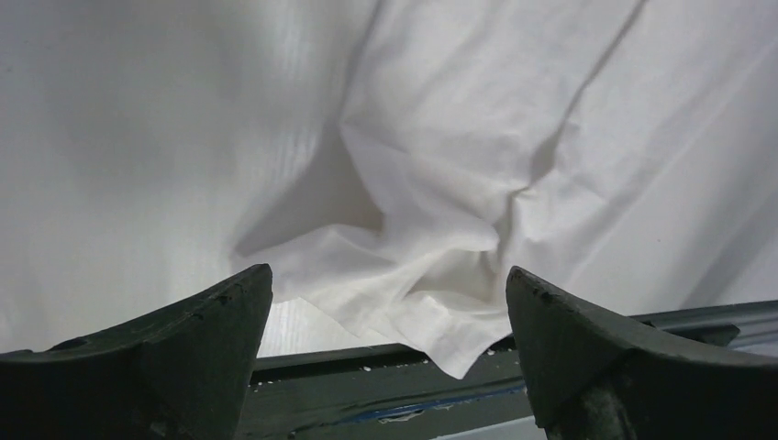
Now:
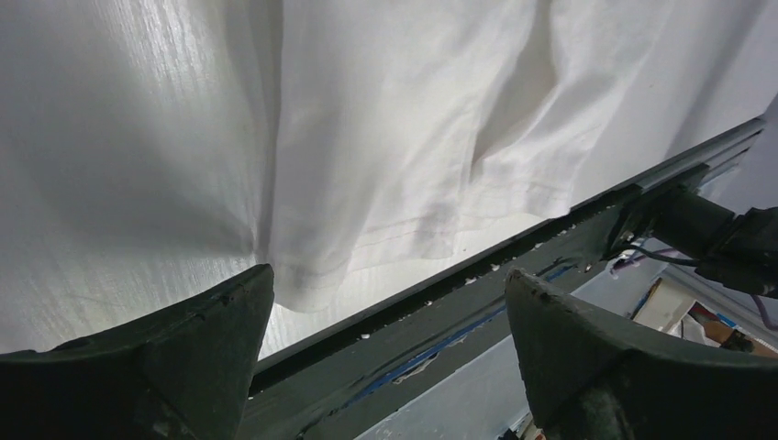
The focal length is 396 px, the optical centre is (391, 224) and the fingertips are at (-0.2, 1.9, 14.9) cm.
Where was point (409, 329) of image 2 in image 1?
[404, 378]
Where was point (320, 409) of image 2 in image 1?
[314, 417]
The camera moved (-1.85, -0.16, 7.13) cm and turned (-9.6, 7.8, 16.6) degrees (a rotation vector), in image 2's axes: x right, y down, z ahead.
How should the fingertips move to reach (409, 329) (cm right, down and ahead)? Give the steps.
In image 1: (404, 378)
Lens distortion: small
With the camera's turn undone = (404, 378) rotated by (9.6, -7.8, -16.6) degrees = (383, 304)
Disparity in x = 383 - 409 = -26 px
Pixels from centre = 383 - 391 = -8 px
Depth = (focal length * move right - pixels from centre * move ahead) / disparity = (396 * (-1.85) - (-8) * 7.13) / (-26) = (-732.6 - (-57.04)) / (-26) = -675.56 / (-26) = 26.0 cm
Right of the camera = (x - centre x) * depth / focal length = (409 - 391) * 26.0 / 396 = 1.2 cm
Down from the camera = (y - centre y) * depth / focal length = (329 - 224) * 26.0 / 396 = 6.9 cm
From the fingertips = (right, down, depth) - fingertips = (1.2, 6.9, 26.0) - (-0.2, 1.9, 14.9) = (1.4, 5.0, 11.1) cm
Between the fingers? no
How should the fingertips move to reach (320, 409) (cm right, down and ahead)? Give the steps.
In image 1: (314, 417)
Lens distortion: small
With the camera's turn undone = (314, 417) rotated by (9.6, -7.8, -16.6) degrees = (312, 365)
Disparity in y = 365 - 409 = -44 px
Pixels from centre = 365 - 224 = 141 px
Depth = (focal length * move down - pixels from centre * move ahead) / disparity = (396 * (-0.16) - 141 * 7.13) / (-44) = (-63.36 - 1005.33) / (-44) = -1068.69 / (-44) = 24.3 cm
Right of the camera: about -4.4 cm
Down from the camera: about 11.5 cm
From the fingertips = (right, down, depth) - fingertips = (-4.4, 11.5, 24.3) - (-0.2, 1.9, 14.9) = (-4.2, 9.6, 9.4) cm
Between the fingers? no
